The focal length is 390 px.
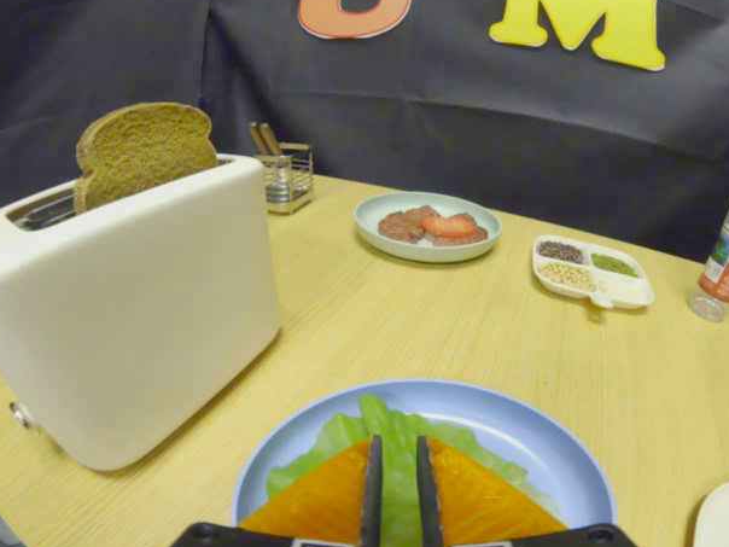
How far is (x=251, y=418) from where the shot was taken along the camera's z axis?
0.846 ft

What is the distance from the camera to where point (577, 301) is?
40.7cm

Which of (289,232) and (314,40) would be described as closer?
(289,232)

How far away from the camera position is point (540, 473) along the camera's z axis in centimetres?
18.7

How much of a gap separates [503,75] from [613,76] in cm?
22.5

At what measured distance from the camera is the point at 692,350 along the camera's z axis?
0.300m

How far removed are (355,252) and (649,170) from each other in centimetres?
60.6

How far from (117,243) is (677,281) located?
26.07 inches

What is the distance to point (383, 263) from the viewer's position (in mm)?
479

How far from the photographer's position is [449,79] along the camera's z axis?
26.99 inches

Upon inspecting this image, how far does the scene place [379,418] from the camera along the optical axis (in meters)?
0.215

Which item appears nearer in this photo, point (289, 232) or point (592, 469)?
point (592, 469)

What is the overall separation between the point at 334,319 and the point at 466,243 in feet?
0.759

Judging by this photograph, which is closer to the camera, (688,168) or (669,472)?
(669,472)

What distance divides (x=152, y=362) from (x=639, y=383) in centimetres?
38.1

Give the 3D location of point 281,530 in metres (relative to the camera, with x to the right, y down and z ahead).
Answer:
(-0.025, 0.077, 0.079)

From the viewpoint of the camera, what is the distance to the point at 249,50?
2.592 feet

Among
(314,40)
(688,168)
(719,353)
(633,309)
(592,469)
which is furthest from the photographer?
(314,40)

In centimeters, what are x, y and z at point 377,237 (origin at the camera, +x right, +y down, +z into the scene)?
(1.5, -5.1, 47.7)

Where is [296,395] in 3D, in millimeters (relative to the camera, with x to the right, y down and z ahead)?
(-54, 106, 281)

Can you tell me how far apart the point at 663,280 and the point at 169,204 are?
612mm

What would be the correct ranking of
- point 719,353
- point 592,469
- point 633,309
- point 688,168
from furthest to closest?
point 688,168, point 633,309, point 719,353, point 592,469

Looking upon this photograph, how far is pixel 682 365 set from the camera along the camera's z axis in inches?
11.13
